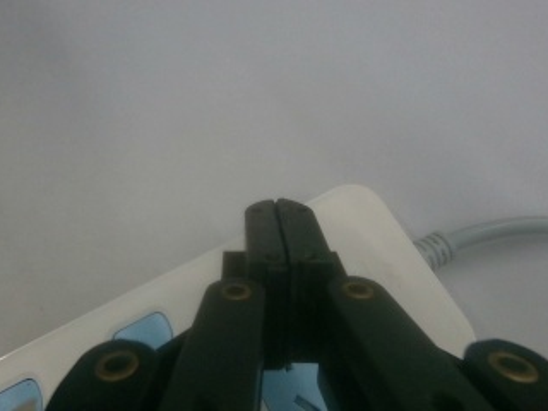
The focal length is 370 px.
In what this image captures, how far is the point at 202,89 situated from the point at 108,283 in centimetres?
10.0

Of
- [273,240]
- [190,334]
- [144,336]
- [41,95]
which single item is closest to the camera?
[190,334]

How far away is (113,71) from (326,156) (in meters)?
0.114

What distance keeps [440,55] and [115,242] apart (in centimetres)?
18.4

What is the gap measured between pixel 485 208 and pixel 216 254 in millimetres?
122

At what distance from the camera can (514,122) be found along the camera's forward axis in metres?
0.187

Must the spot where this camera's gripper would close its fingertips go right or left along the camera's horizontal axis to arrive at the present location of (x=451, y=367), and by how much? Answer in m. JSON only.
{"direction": "right", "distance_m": 0.026}

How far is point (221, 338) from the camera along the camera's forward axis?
2.35 inches

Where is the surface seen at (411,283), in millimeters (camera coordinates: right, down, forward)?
(45, 26, 126)

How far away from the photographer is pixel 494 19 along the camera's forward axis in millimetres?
210

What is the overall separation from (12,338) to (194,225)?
0.269ft

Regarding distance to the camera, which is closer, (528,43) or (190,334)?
(190,334)

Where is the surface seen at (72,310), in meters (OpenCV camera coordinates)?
(-0.079, 0.041, 0.139)

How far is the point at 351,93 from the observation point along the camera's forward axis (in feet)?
0.610

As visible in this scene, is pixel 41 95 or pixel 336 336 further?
pixel 41 95

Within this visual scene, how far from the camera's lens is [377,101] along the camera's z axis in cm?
18.5

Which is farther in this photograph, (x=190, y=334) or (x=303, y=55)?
(x=303, y=55)

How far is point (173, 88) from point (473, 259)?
15.5cm

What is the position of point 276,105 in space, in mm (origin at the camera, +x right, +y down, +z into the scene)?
(1, -48, 180)

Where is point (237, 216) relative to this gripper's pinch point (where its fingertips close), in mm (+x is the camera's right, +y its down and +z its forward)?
(-15, -4, 46)

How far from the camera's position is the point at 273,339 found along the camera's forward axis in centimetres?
8.2

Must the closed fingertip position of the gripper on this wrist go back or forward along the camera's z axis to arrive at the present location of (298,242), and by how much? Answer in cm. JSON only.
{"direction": "back", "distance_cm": 2.6}

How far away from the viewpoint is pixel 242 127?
0.572 ft

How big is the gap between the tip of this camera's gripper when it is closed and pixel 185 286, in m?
0.033

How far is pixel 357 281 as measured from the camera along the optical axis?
77 millimetres

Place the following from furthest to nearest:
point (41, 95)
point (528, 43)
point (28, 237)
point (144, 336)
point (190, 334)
point (528, 43), point (41, 95), point (28, 237), point (144, 336), point (190, 334)

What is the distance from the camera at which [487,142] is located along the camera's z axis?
182 mm
